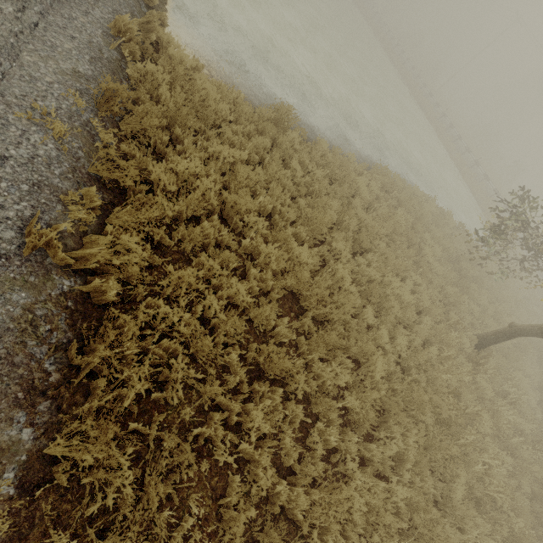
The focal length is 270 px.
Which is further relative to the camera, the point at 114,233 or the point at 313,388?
the point at 313,388

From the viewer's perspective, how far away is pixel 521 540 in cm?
546

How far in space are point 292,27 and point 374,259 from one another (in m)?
16.9

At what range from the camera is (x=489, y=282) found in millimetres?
13023

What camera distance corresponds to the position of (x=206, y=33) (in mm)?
8852

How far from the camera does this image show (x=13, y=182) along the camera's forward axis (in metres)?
3.06

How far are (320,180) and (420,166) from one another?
44.7 feet

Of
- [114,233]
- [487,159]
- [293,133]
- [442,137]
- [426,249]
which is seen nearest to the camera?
[114,233]

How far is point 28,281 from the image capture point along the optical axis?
278 cm

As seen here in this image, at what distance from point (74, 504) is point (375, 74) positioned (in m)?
32.8

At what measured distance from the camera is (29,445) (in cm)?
243

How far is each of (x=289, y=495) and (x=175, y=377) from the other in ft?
7.08

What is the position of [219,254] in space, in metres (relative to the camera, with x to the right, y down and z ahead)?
(-0.95, -0.30, 4.95)

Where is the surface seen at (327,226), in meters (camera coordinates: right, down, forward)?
(1.30, -1.05, 6.25)

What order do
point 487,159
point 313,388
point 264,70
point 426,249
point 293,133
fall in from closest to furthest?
point 313,388
point 293,133
point 426,249
point 264,70
point 487,159

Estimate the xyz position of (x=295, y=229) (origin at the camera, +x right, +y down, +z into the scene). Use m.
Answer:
(0.55, -0.95, 6.15)

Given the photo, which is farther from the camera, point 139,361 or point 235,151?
point 235,151

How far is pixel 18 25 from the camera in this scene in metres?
3.94

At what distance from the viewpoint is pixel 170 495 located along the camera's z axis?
305cm

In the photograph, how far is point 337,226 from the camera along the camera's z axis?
780 centimetres

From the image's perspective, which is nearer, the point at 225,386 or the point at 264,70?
the point at 225,386
